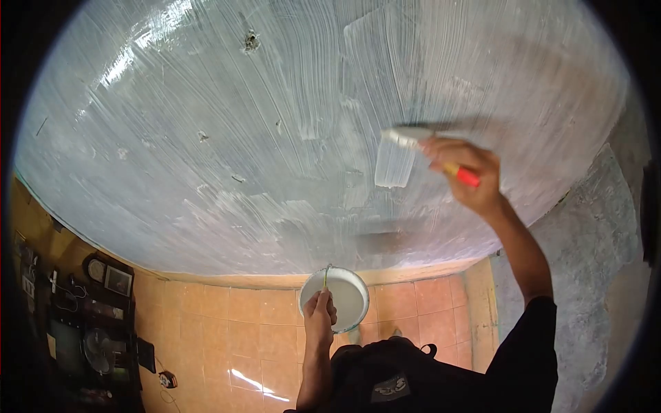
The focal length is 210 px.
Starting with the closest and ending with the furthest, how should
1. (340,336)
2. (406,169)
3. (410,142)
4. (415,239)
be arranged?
(410,142) < (406,169) < (415,239) < (340,336)

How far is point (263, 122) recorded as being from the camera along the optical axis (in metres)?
0.29

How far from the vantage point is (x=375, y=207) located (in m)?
0.53

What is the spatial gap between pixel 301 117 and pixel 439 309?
1.61 meters

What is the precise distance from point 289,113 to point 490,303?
60.96 inches

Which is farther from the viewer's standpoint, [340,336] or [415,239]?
[340,336]

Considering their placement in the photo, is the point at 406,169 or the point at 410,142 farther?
the point at 406,169

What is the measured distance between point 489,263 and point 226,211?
1.51 m

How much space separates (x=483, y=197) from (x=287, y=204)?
0.41m

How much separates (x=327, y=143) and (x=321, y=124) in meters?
0.04

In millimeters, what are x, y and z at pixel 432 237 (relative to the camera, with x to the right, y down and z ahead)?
(370, 91, 736)

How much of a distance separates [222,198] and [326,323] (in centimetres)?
36.9

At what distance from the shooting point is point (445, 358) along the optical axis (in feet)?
3.79

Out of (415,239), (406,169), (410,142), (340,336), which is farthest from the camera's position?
(340,336)

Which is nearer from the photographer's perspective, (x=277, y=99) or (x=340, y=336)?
(x=277, y=99)

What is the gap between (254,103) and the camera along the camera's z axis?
0.850 feet

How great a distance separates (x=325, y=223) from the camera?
0.60 metres

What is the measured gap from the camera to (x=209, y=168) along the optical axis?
36.4 centimetres

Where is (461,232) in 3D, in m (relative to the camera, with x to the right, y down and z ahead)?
(0.501, 0.076, 0.729)

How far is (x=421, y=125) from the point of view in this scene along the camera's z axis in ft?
0.99

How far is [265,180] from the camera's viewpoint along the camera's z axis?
0.42 m

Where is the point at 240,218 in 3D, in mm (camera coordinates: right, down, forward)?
(-263, 14, 551)

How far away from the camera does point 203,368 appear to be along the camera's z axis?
1161mm
